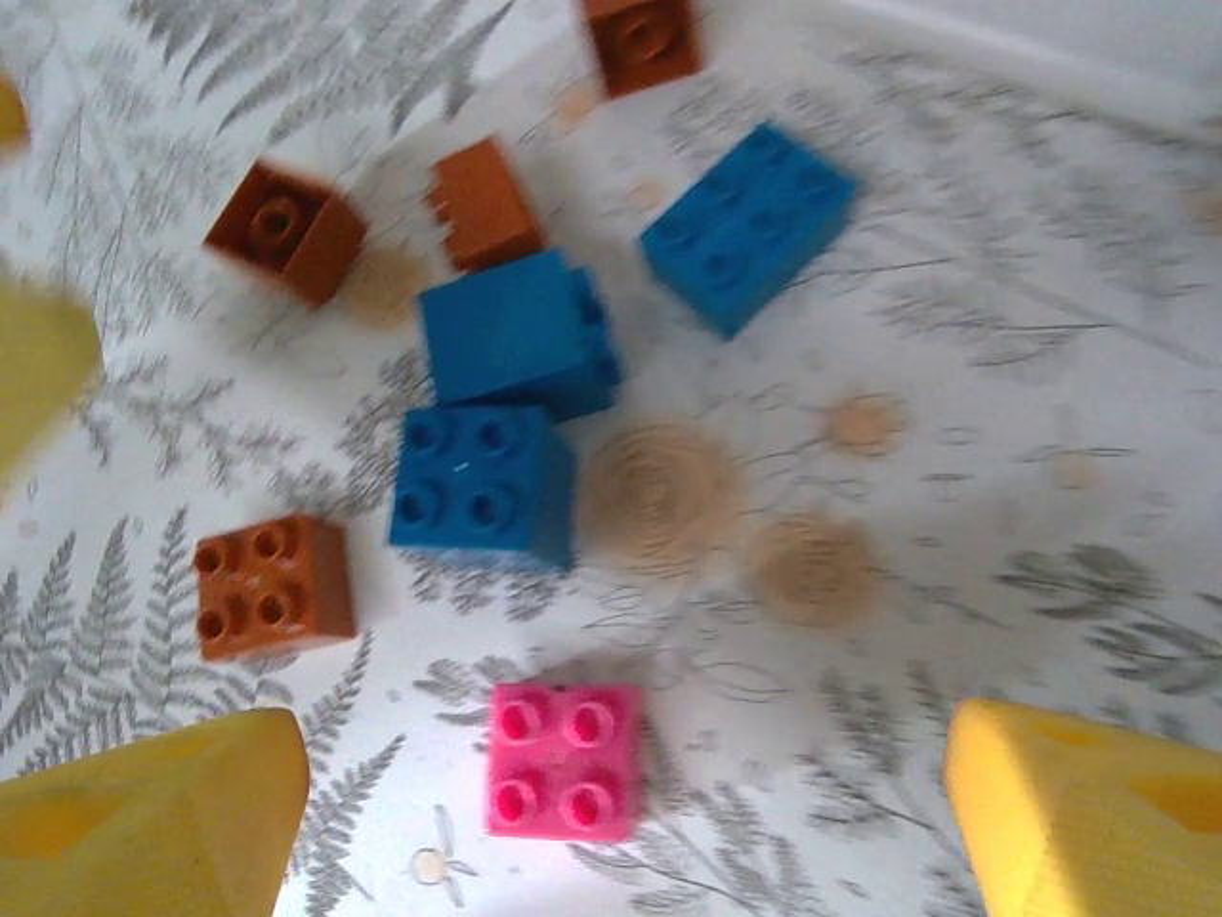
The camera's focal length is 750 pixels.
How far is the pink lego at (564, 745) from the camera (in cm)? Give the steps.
Real size ≈ 3.1 cm
Edge pixels: (561, 839), (567, 684)
Size in pixels = √((567 - 561)² + (839 - 684)²) = 155 px
Distance from the camera = focal length × real size / size in pixels = 750 × 3.1 / 155 = 15.0 cm
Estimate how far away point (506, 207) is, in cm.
18.5
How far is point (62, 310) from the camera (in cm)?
9.8
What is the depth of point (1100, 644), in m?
0.163
